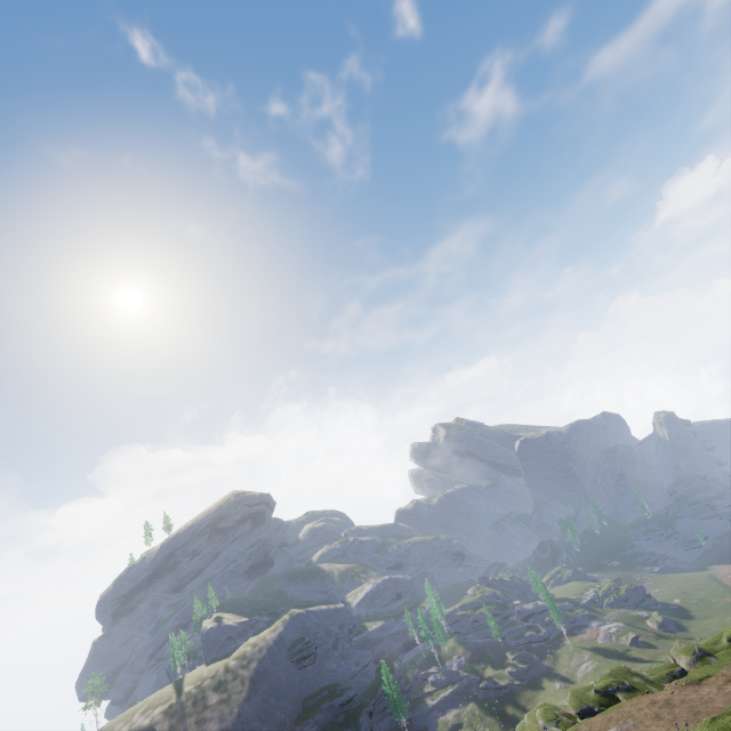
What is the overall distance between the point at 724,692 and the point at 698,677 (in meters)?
4.55

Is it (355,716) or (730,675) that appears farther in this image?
(355,716)

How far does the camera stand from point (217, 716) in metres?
75.9

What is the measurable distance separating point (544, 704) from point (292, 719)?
60949 mm

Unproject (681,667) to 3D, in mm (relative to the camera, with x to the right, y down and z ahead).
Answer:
(40098, 38358, 46406)

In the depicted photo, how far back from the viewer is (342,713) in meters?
78.8

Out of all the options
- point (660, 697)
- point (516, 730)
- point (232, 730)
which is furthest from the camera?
point (232, 730)

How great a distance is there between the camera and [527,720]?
1779 inches

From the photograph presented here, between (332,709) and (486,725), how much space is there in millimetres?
32603

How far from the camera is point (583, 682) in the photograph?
76.1m

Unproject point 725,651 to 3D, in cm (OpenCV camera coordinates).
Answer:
(4572, 3630, 4638)

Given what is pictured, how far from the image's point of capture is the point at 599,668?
255 feet

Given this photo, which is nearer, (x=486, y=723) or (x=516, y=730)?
(x=516, y=730)

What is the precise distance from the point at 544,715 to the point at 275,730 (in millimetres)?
61913

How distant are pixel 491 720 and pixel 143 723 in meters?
73.4

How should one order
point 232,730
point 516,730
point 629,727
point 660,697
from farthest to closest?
point 232,730
point 516,730
point 660,697
point 629,727

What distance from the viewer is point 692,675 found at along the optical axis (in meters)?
44.3

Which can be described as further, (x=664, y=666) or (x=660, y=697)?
(x=664, y=666)

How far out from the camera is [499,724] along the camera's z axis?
76438mm

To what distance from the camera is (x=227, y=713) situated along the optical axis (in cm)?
7638

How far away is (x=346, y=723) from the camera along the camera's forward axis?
77.1 metres

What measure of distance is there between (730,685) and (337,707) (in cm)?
7170

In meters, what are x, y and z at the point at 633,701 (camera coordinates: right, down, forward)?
(30.14, 37.85, 41.12)
